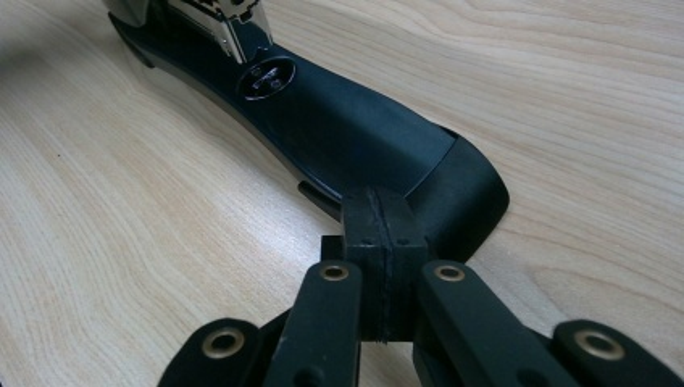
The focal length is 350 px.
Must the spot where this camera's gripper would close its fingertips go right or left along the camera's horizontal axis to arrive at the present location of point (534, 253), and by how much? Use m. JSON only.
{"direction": "right", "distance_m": 0.053}

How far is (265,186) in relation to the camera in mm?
141

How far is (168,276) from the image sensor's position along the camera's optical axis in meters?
0.126

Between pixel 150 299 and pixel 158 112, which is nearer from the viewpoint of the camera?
pixel 150 299

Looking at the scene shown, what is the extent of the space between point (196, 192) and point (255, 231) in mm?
35

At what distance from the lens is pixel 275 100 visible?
0.144 metres

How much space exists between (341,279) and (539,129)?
0.365ft

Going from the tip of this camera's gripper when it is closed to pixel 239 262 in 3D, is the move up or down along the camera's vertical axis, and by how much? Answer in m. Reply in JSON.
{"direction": "down", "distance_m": 0.018}

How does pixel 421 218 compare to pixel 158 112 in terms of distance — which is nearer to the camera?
pixel 421 218

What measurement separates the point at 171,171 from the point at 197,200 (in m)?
0.023

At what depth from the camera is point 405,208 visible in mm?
88

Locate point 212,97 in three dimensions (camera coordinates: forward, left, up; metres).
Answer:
(0.157, 0.058, 0.043)

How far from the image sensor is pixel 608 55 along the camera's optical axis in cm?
15.2

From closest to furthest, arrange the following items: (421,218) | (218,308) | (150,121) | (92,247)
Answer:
(421,218), (218,308), (92,247), (150,121)

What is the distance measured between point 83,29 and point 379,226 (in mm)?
266

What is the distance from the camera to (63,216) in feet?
0.485

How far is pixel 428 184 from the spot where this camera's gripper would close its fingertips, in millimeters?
21

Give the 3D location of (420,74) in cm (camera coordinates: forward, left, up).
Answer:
(16.2, -3.7, 5.5)

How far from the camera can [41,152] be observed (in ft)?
0.564

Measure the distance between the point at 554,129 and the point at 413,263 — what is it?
9.9 cm

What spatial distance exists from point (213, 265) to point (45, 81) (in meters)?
0.177

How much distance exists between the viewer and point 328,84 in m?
0.143

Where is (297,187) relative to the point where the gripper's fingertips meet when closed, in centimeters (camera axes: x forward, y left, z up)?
(2.4, 2.6, 0.9)

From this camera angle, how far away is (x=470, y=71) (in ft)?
0.521

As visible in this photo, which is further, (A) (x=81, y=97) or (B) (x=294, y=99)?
(A) (x=81, y=97)

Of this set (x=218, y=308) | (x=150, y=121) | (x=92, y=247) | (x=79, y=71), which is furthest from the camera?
(x=79, y=71)

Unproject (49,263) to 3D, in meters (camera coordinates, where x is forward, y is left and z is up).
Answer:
(0.136, 0.114, -0.028)
